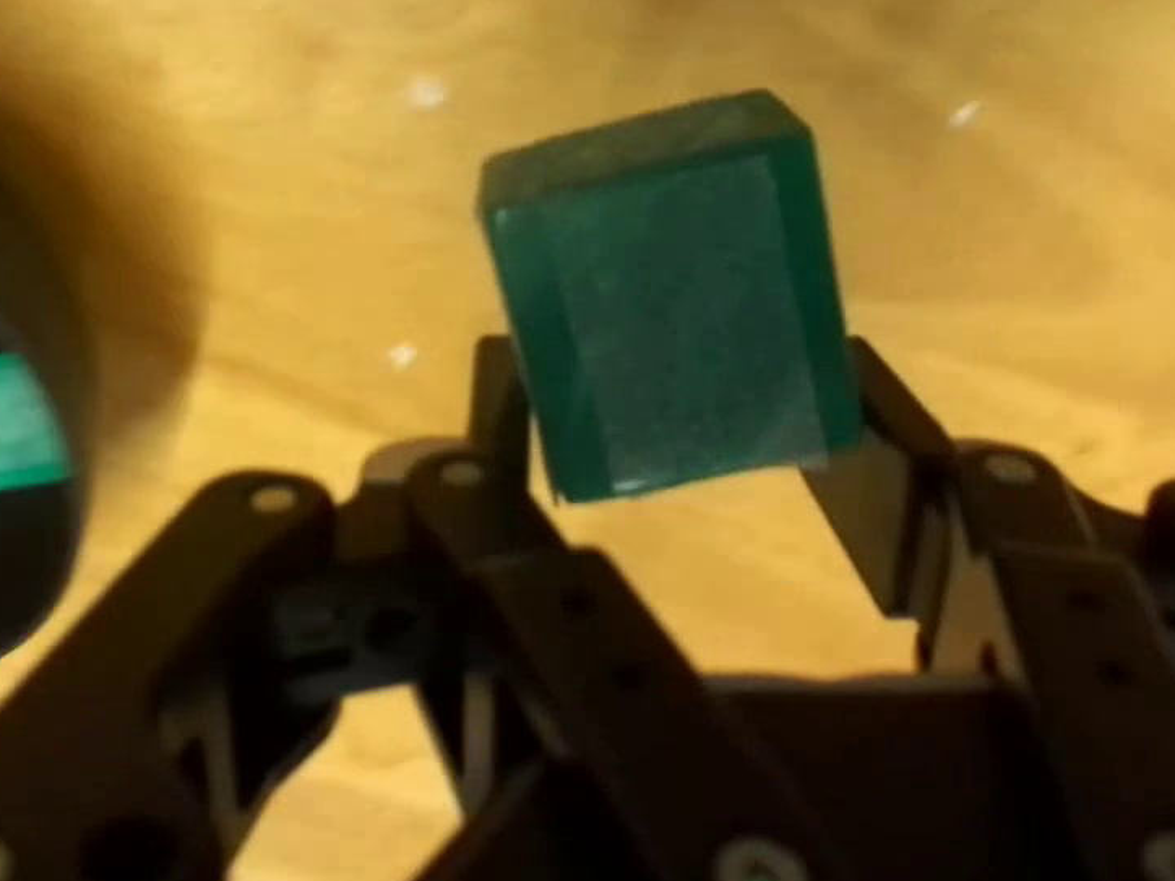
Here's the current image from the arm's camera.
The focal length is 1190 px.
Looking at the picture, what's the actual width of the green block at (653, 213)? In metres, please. The true width of the green block at (653, 213) is 0.037 metres.
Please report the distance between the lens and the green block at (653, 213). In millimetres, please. Looking through the camera, the green block at (653, 213) is about 133 millimetres away.
